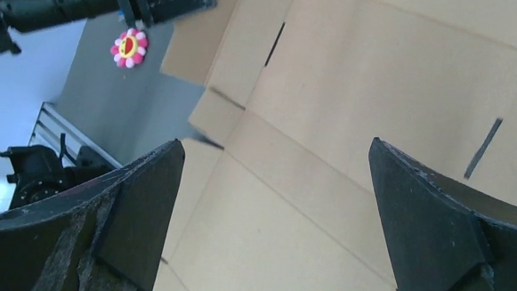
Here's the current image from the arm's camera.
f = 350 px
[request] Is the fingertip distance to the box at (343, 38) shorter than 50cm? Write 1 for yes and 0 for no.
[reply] 1
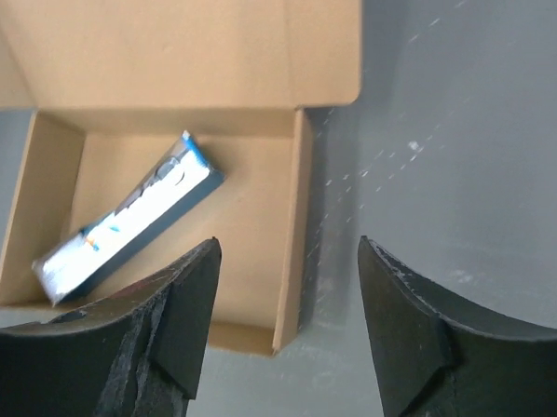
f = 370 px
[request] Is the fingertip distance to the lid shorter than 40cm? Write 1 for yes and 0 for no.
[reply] 1
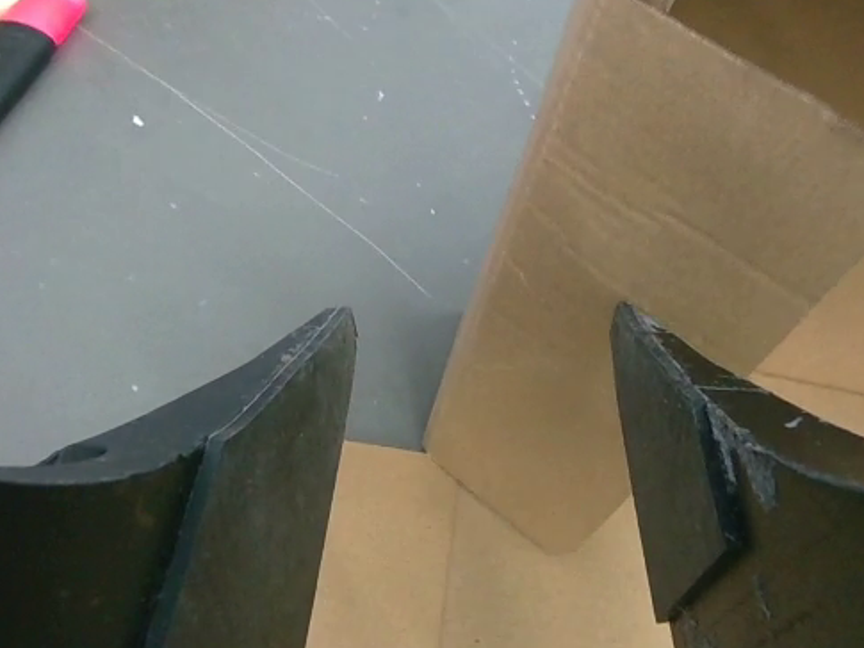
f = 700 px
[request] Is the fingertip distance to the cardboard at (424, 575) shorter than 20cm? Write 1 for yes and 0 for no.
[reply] 1
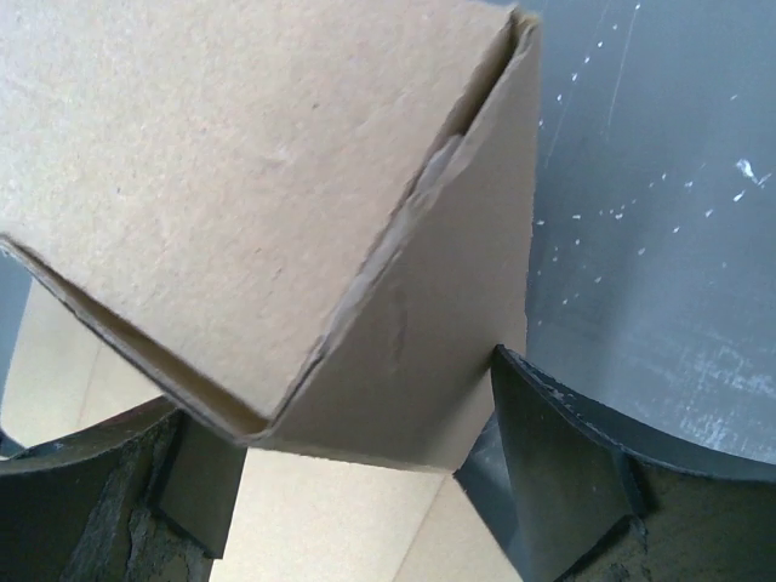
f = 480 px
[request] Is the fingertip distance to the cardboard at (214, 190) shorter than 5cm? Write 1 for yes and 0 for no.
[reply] 0
